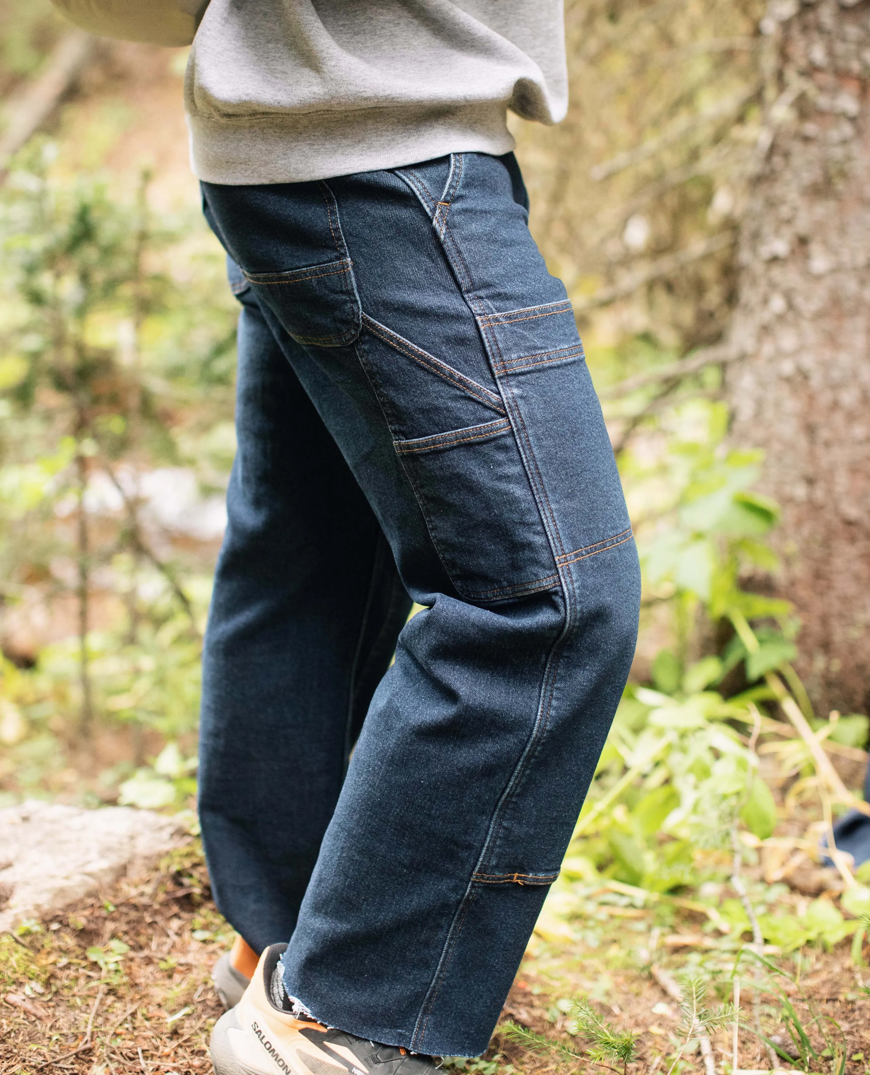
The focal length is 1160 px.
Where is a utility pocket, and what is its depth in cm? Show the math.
Pixel: (480, 511)
Edges: (443, 433), (521, 595)
Span in pixels = sqrt((521 - 443)^2 + (595 - 433)^2) = 180 px
Physical span: about 17.7 cm
Distance from the camera = focal length * physical span / span in pixels = 1160 * 17.7 / 180 = 114.1 cm
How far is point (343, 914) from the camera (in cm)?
118.6
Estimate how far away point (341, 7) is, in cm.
116.1
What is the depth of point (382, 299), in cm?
113.9
